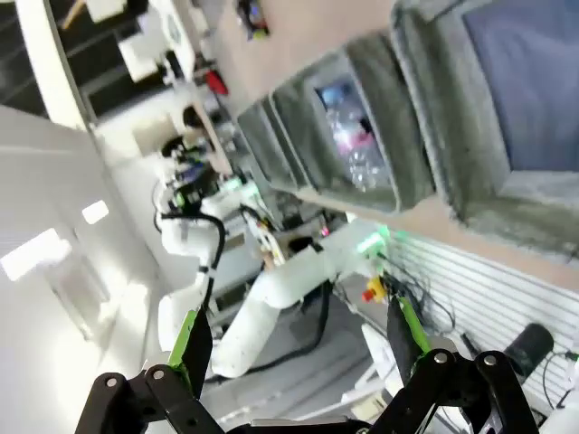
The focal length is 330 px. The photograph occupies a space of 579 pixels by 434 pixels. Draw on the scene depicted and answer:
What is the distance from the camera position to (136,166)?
5.53 metres

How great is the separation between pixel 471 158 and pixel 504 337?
0.53 m

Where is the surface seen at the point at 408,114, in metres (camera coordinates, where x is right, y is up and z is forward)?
(0.143, 0.132, 0.358)

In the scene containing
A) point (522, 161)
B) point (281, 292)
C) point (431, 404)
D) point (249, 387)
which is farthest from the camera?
point (249, 387)

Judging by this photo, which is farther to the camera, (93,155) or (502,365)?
(93,155)

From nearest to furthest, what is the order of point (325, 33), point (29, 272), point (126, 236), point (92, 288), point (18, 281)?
point (325, 33) < point (18, 281) < point (29, 272) < point (92, 288) < point (126, 236)

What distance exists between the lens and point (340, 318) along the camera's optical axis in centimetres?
442.9

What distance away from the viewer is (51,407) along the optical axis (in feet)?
4.74

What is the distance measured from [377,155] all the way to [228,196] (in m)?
1.87

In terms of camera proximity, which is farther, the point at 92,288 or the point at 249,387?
the point at 249,387

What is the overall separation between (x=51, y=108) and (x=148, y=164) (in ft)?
7.02

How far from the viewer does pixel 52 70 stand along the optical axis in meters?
4.11

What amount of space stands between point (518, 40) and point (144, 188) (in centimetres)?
617.9

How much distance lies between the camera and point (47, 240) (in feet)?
8.08

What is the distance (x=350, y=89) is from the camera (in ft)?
1.59

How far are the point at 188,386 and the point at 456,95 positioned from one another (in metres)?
0.33

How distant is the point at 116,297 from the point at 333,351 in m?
2.72

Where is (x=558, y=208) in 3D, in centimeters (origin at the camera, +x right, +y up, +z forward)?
(24.3, 1.6, 22.4)

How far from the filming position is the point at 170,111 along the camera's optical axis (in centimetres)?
536.3

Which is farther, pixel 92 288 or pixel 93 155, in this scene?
pixel 93 155

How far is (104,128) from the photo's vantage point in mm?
5196

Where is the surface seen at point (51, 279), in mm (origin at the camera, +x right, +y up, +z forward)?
(-1987, -453, 2244)

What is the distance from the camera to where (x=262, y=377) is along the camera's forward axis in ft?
12.96
